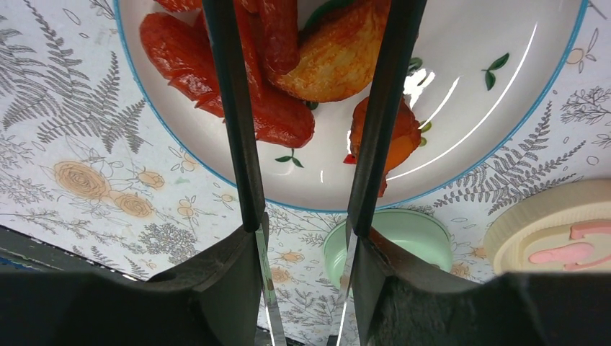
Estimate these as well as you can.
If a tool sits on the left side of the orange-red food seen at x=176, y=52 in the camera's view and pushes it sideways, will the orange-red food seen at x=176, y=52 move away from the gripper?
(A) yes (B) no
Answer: B
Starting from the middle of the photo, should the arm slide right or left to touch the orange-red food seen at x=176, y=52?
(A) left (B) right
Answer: A
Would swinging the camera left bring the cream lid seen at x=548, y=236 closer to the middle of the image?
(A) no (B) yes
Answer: A
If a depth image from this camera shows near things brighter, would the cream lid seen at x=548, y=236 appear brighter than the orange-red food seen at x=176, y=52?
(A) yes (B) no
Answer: B
